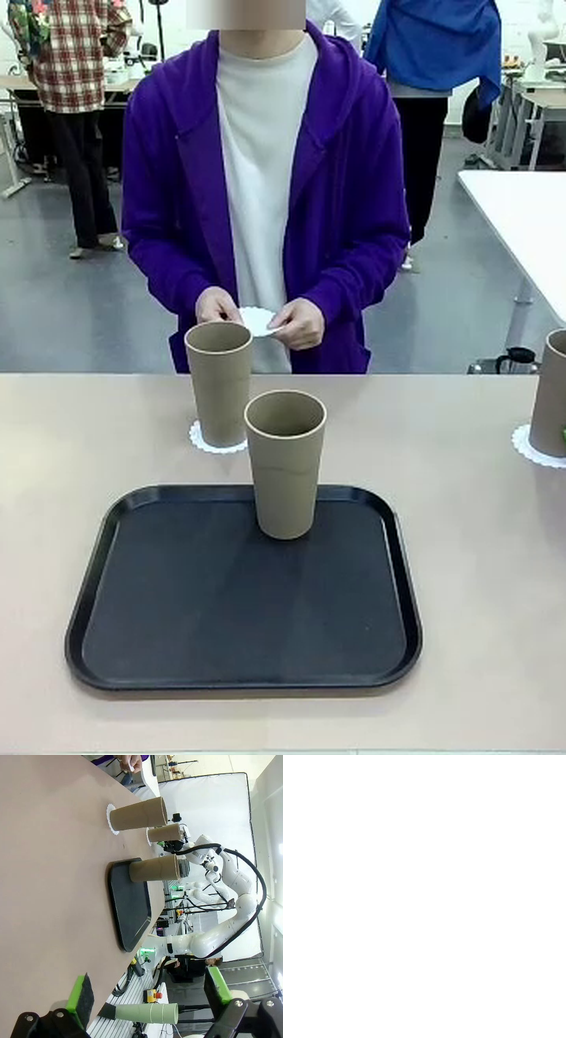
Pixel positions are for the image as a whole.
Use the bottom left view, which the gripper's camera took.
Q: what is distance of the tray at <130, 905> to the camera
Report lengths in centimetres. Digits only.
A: 68.6
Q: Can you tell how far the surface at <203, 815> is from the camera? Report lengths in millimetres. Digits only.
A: 3332
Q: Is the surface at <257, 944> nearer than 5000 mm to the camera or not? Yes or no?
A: Yes
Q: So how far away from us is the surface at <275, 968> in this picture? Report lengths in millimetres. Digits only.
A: 3450
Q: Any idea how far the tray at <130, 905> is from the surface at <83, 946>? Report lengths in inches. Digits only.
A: 11.7
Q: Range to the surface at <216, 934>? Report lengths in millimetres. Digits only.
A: 1012
